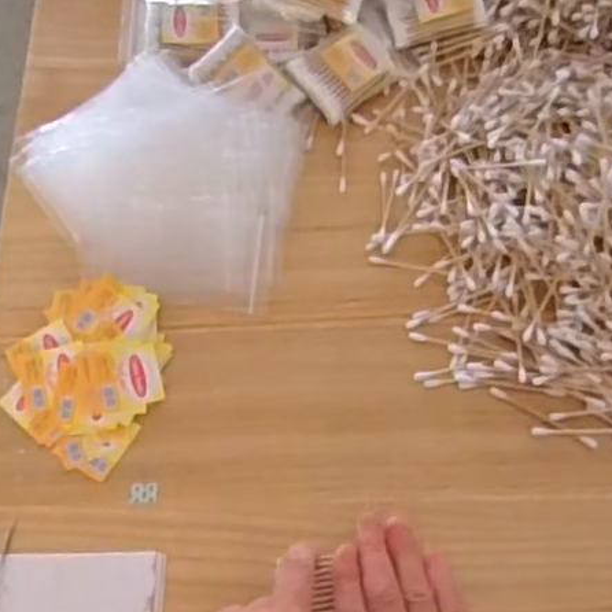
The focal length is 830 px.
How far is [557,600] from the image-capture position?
46.6cm

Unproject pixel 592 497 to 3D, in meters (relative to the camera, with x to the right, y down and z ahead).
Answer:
(0.169, 0.114, 0.488)

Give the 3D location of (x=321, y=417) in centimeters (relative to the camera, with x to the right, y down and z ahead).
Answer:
(1.0, 7.0, 51.0)

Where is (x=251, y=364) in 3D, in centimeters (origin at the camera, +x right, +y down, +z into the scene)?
(-3.5, 3.8, 52.5)

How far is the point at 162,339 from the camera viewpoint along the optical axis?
53.0cm

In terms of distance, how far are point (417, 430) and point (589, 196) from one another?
0.190 meters

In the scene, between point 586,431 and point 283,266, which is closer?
point 586,431

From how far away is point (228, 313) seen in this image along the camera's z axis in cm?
54.2

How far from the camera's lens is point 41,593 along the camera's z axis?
45.9 cm

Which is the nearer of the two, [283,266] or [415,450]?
[415,450]

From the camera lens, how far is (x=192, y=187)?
1.811ft

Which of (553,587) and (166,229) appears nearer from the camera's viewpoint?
(553,587)

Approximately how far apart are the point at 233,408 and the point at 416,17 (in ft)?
1.079

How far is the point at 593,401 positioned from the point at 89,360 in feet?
1.028

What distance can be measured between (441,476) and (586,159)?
0.755ft

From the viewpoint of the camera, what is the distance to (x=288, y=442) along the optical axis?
50.2 cm

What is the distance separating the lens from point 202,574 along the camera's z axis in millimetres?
469

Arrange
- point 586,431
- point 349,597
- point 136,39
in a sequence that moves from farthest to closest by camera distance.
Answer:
point 136,39 → point 586,431 → point 349,597

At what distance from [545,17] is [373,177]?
179 mm

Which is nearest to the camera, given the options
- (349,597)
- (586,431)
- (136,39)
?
(349,597)

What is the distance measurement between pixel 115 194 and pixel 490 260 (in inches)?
9.89

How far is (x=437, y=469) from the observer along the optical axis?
501 mm

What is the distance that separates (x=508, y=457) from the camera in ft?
1.648
